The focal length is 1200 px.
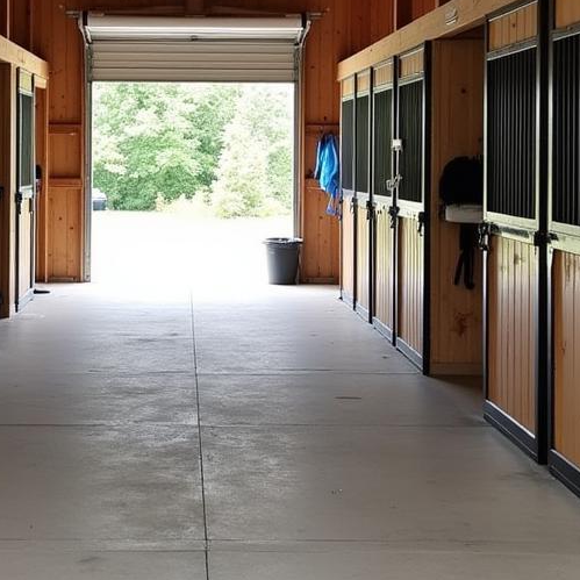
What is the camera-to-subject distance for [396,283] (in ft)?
28.8

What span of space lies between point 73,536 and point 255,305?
6.94m

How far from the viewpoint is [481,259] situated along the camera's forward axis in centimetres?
754

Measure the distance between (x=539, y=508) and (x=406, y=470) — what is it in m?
0.71

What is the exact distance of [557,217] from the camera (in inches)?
206

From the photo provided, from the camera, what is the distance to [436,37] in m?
7.47

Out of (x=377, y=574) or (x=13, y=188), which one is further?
(x=13, y=188)

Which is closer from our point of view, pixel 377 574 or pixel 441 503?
pixel 377 574

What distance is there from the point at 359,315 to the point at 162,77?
13.8 feet

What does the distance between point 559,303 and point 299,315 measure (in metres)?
5.35

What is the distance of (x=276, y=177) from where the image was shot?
94.6 ft

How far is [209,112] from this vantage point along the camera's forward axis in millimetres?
29349

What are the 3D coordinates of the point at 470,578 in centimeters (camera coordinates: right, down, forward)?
(57, 92, 395)

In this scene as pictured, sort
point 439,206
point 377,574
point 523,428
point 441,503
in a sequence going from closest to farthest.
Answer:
point 377,574, point 441,503, point 523,428, point 439,206

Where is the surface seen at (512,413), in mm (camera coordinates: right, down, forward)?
(1071, 592, 5958)

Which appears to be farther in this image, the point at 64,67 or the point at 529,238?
the point at 64,67

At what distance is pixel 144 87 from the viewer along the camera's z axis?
96.8 feet

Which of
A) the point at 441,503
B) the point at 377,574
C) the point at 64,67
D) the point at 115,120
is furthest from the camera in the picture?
the point at 115,120

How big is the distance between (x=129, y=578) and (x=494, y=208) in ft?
10.6

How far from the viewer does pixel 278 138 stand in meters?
29.1

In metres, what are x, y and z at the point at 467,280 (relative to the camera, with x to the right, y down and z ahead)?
(1.12, -0.06, 7.72)

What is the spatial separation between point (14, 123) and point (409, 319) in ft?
13.2

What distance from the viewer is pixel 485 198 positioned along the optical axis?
6480 millimetres
